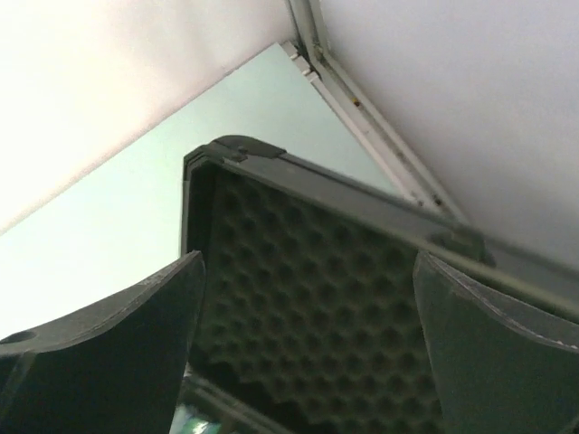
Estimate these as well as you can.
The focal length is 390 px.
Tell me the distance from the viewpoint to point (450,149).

Point (450,149) has a depth from the camera of 32.5 cm.

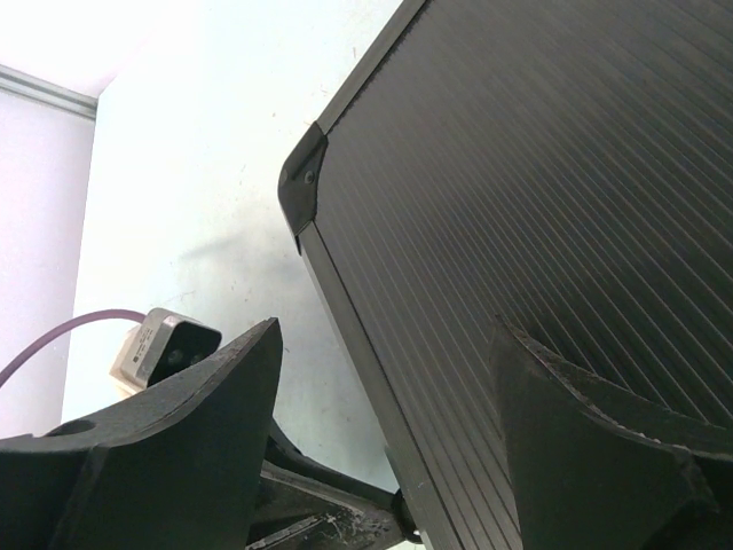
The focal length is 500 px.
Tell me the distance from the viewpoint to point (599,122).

Point (599,122) has a depth from the camera of 14.0 cm.

